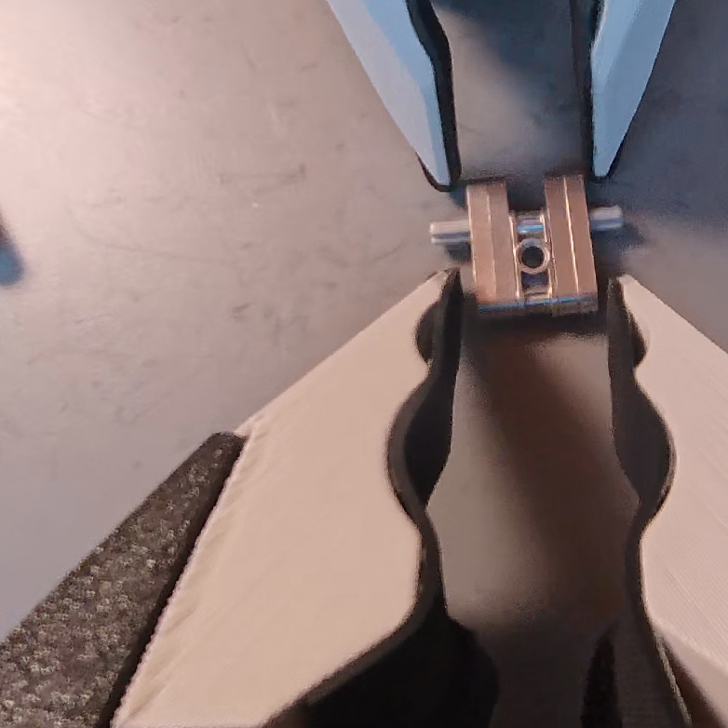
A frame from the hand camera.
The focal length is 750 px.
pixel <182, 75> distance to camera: 18 cm
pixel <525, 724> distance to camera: 13 cm
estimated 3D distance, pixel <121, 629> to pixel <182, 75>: 14 cm
